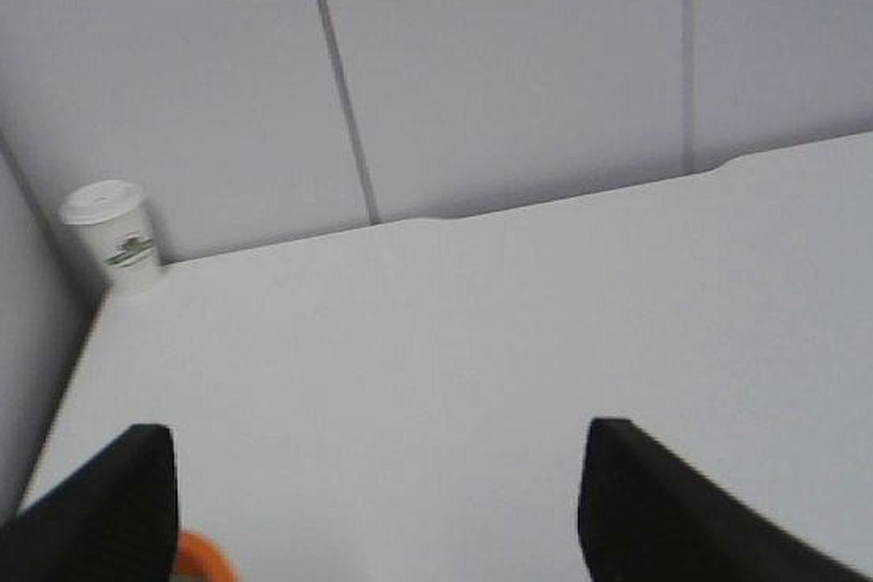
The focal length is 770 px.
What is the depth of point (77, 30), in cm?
83.1
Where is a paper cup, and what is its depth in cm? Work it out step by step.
Pixel: (116, 237)
Edges: (89, 185), (152, 283)
Size in pixels = √((152 − 89)² + (283 − 185)²) = 117 px
True size ≈ 13.8 cm
Depth = focal length × true size ÷ size in pixels = 770 × 13.8 ÷ 117 = 90.8 cm
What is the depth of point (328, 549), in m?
0.57
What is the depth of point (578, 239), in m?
0.87
